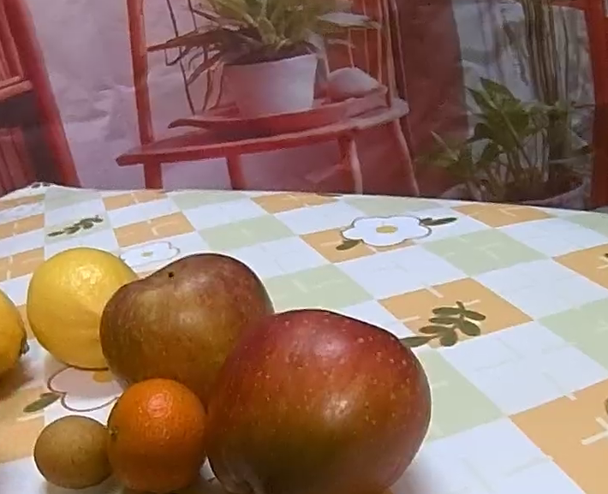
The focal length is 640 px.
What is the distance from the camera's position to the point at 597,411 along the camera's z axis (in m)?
0.215

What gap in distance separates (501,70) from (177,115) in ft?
1.817

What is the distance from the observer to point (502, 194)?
1123 mm

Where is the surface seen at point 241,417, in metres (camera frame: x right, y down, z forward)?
(-0.016, 0.046, 0.167)

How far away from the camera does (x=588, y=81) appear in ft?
3.594

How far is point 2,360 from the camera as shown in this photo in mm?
267

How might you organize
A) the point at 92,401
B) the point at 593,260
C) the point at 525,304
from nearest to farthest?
the point at 92,401, the point at 525,304, the point at 593,260

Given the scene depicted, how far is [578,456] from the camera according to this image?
0.193 metres

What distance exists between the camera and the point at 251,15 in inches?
35.52

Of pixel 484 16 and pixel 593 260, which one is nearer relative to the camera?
pixel 593 260

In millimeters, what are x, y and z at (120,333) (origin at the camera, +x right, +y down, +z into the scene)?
(-65, 30, 220)

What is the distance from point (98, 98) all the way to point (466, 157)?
60.6cm

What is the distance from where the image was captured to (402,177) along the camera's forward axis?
105.5 centimetres

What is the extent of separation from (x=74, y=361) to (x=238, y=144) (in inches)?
28.32

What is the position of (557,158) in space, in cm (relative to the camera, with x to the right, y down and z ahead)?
(47.6, -17.9, 113.0)

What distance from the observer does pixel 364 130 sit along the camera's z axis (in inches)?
39.75

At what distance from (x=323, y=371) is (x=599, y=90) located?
1153 mm

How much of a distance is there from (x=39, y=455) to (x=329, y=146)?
2.766 feet

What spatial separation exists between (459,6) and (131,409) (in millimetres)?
976

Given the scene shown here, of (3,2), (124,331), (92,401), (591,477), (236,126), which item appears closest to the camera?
(591,477)

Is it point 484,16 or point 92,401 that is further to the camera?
point 484,16

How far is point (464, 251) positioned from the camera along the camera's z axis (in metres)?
0.365

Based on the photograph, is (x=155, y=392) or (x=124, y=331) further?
(x=124, y=331)
